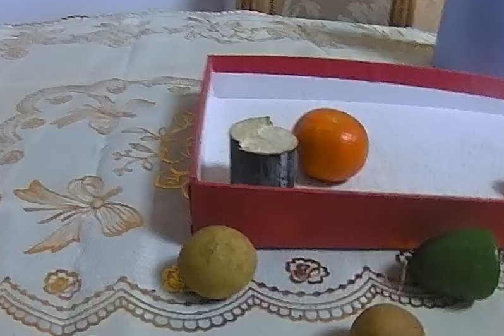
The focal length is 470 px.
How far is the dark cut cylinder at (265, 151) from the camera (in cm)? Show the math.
Real size ~ 3.2 cm
Edge pixels: (229, 151), (295, 151)
Size in pixels = 295 - 229 = 66 px
Depth = focal length * real size / size in pixels = 470 * 3.2 / 66 = 22.8 cm
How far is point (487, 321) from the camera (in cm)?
18.2
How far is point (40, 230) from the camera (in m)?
0.207
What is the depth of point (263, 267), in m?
0.201
